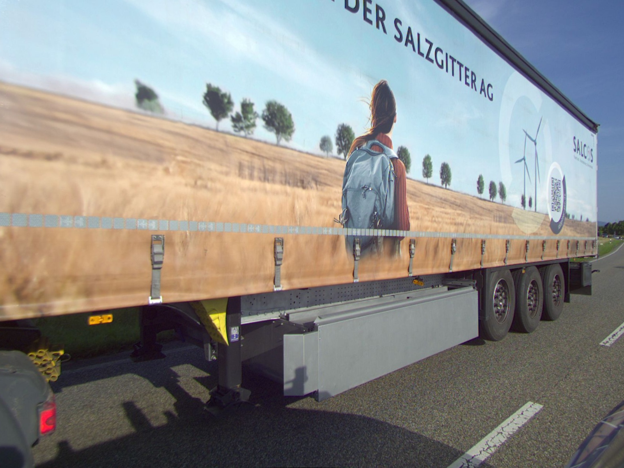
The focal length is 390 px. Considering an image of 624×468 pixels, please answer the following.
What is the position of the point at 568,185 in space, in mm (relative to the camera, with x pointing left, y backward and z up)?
(-4641, -7138, 841)

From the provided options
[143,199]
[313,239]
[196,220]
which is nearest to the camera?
[196,220]

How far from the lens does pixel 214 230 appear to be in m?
2.20

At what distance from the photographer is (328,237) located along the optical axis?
10.4 ft

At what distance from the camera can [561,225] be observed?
677 centimetres

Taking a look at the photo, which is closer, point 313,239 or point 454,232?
point 313,239

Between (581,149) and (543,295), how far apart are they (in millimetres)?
3412

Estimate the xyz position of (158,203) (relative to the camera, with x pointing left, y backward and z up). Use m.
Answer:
(0.91, -2.27, 0.17)

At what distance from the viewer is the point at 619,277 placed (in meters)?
14.1

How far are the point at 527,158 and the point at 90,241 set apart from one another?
5735mm

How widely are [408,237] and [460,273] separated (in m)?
1.59

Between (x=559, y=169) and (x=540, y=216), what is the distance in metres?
1.17

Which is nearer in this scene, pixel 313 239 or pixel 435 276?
pixel 313 239

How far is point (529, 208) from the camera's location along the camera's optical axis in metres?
5.74

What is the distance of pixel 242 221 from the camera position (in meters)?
2.26

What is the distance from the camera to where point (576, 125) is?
750 cm

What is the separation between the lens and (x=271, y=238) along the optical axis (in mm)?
2845

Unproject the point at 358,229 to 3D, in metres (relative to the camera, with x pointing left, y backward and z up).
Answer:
(-0.34, -2.87, 0.03)

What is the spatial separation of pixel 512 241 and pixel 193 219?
4.56 metres

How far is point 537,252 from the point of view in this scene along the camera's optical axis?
5983mm

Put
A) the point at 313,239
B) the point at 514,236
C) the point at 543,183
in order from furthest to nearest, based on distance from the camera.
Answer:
the point at 543,183 > the point at 514,236 > the point at 313,239

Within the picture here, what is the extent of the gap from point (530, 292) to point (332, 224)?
4531 millimetres

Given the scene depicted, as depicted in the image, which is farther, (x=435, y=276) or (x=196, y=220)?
(x=435, y=276)
